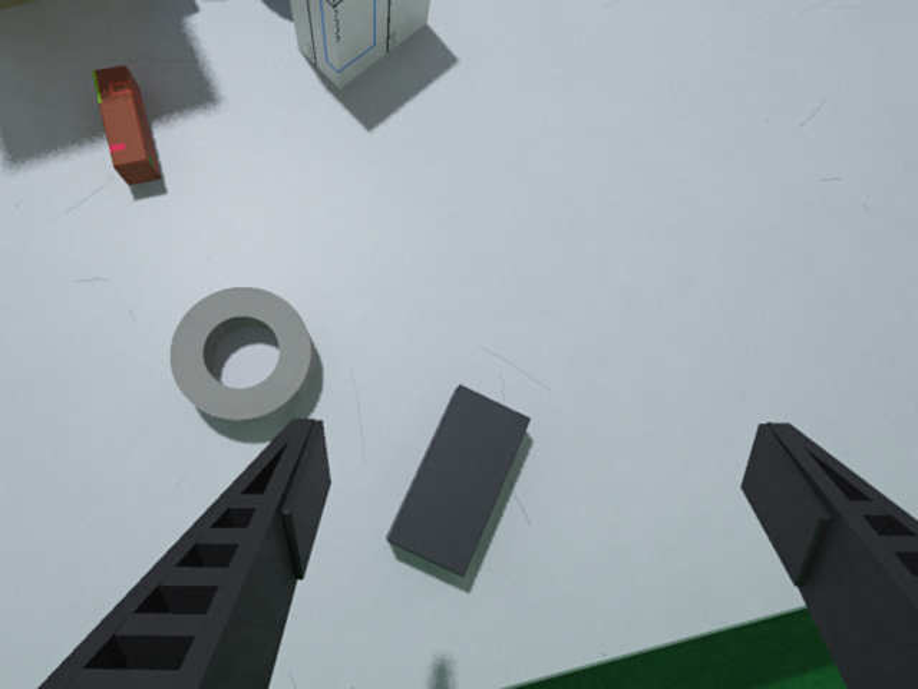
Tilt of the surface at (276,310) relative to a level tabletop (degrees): 0 deg
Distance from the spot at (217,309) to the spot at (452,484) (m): 0.13 m
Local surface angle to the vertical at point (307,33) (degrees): 0 deg
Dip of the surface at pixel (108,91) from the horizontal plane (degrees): 0 deg
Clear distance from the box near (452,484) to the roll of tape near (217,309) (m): 0.06 m
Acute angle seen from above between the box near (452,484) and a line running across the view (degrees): 65 deg
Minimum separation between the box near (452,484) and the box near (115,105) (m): 0.17 m
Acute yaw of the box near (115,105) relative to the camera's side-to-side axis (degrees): 73 deg
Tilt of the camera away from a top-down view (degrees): 15 deg
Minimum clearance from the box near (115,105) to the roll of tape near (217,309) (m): 0.07 m
